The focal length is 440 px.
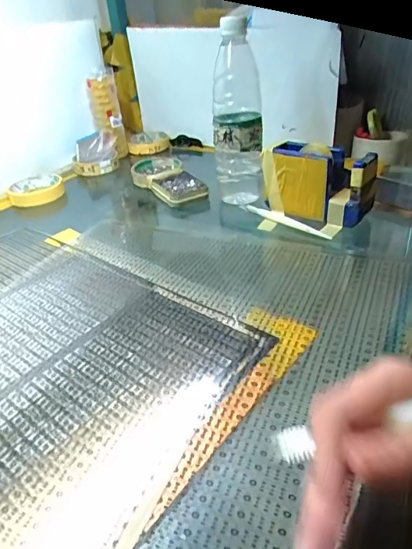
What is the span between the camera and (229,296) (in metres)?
0.424

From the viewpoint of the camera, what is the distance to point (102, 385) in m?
0.338

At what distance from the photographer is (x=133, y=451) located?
0.943 ft

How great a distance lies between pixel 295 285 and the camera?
0.432 m

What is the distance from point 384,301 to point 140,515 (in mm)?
273

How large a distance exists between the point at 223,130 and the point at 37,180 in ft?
1.251

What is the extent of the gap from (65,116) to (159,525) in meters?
0.800

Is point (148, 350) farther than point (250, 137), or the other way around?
point (250, 137)

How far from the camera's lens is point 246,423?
300mm

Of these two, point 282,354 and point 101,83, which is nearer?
point 282,354

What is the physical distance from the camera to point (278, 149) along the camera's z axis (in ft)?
1.776

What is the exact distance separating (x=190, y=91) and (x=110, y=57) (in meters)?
0.184

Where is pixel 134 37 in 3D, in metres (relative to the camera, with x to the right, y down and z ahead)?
(-0.149, -0.494, 0.912)

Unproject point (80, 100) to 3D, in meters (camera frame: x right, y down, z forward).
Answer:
(-0.240, -0.334, 0.836)

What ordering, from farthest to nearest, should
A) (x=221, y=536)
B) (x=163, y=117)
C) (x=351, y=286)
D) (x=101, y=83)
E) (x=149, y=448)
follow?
(x=163, y=117)
(x=101, y=83)
(x=351, y=286)
(x=149, y=448)
(x=221, y=536)

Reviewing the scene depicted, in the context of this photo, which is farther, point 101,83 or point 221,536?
point 101,83

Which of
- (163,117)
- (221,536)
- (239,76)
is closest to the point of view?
(221,536)

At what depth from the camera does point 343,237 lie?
50.8 centimetres

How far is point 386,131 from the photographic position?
2.307 ft

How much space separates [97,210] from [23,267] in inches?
14.77

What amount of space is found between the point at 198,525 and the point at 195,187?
0.502 metres

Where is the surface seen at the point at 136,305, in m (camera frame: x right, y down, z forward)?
(-0.068, 0.030, 0.423)

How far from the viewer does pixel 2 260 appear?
21.14 inches
